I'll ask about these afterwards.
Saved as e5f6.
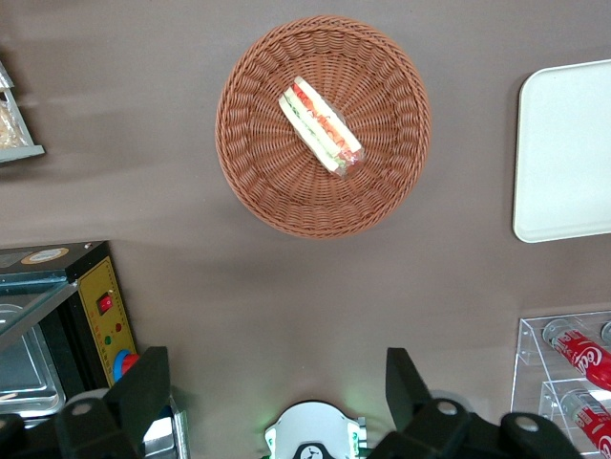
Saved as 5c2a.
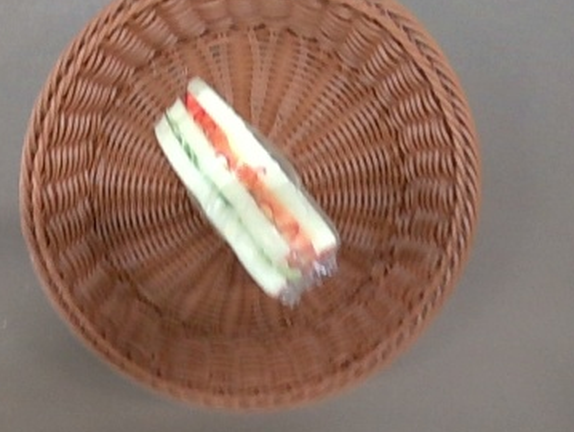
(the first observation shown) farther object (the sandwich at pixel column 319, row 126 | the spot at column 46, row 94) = spot at column 46, row 94
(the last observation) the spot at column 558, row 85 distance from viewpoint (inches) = 18.2
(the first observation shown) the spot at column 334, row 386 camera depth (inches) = 27.9
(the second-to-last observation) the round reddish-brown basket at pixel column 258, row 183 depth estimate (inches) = 21.9
